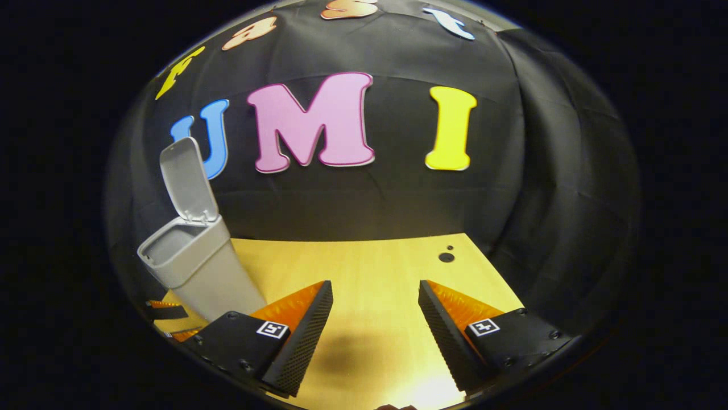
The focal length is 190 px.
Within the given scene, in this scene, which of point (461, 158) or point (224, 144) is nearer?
point (224, 144)

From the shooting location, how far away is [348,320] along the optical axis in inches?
13.94

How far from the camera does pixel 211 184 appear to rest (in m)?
0.48

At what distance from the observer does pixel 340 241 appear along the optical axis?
0.68 meters

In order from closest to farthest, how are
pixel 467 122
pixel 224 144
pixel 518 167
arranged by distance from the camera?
pixel 224 144 < pixel 467 122 < pixel 518 167

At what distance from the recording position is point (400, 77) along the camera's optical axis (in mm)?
397

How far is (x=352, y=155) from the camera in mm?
496

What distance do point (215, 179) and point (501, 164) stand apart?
3.534 feet

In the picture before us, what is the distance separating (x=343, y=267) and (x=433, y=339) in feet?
1.19

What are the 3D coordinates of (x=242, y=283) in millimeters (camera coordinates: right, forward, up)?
(-261, 288, -174)

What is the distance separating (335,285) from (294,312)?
420 millimetres

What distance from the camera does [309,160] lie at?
490 mm

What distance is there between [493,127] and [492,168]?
184mm

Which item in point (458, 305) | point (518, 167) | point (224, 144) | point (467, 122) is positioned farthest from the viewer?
point (518, 167)

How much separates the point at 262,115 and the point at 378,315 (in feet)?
2.22

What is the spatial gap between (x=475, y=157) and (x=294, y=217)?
0.69m

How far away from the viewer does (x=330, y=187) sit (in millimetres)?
545

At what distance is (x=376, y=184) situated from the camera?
555 mm

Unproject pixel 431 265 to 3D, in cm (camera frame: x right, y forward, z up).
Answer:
(21.3, 54.0, -20.4)

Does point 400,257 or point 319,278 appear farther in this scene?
point 400,257

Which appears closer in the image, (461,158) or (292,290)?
(292,290)

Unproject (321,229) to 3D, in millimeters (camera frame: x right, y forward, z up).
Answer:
(-163, 639, -78)

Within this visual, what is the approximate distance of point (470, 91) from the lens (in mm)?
427
